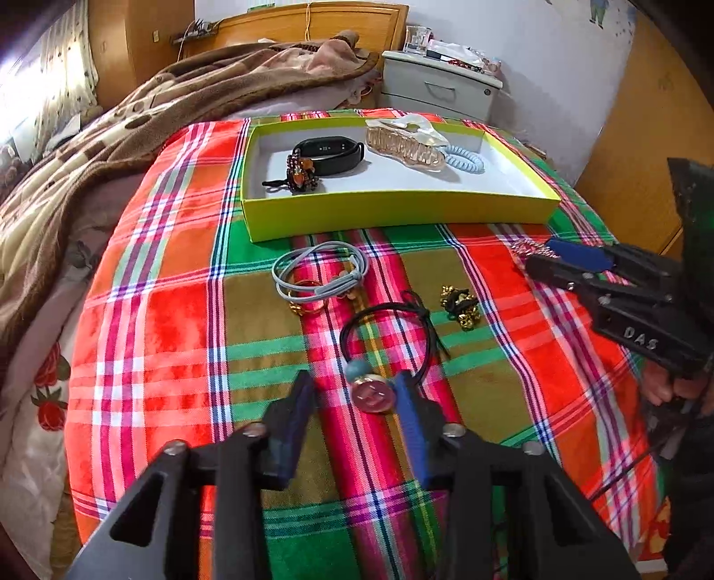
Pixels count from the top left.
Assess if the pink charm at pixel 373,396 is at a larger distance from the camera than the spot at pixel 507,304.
no
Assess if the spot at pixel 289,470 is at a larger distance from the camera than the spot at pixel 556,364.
no
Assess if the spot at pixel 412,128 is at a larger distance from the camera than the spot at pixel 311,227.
yes
